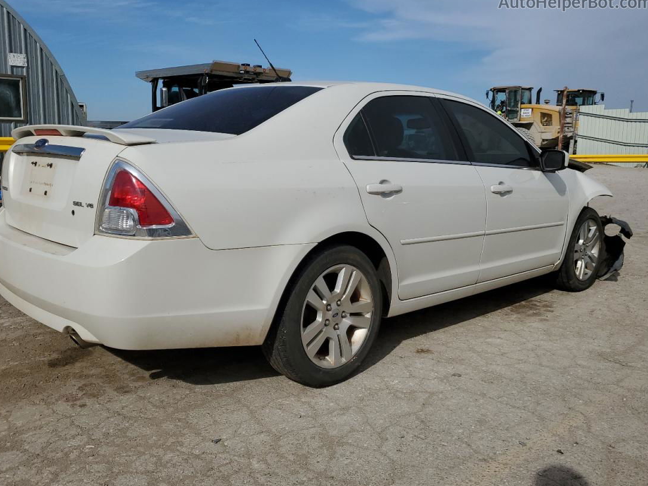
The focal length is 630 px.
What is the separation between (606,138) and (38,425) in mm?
30487

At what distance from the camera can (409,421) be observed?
2995 mm

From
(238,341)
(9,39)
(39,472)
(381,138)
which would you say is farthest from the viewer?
(9,39)

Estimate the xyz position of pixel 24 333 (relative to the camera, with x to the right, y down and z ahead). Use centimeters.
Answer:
(-194, 58, 405)

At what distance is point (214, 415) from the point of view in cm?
299

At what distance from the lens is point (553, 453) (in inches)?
108

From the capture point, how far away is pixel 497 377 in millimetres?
3557

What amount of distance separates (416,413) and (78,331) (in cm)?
163

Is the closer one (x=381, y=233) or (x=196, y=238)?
(x=196, y=238)

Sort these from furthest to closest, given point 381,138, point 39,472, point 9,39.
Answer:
point 9,39
point 381,138
point 39,472

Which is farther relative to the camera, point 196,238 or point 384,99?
point 384,99

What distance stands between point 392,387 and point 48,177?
2.05 meters

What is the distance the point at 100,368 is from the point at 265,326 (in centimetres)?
115

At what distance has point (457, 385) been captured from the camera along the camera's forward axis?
11.3ft

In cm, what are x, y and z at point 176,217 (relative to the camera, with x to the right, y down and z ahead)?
(-63, -11, 266)

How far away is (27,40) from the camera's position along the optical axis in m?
15.3

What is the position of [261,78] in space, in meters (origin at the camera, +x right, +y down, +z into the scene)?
(-1.42, -3.72, 14.29)

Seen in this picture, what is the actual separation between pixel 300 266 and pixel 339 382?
0.72 metres

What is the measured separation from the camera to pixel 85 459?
8.38ft

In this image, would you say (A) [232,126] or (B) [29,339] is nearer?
(A) [232,126]

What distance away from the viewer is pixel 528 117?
24.8 metres

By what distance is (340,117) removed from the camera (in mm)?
3448

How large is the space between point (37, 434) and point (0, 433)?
0.16 meters
